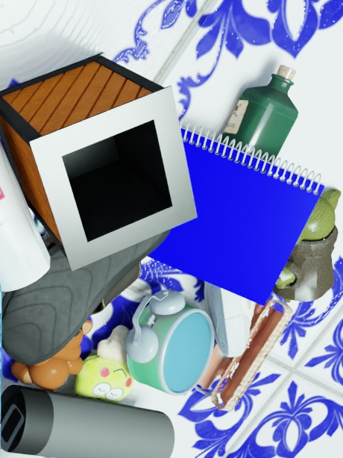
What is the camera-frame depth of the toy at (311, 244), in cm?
93.3
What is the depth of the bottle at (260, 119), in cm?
83.3
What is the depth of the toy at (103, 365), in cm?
94.0
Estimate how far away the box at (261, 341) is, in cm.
99.3
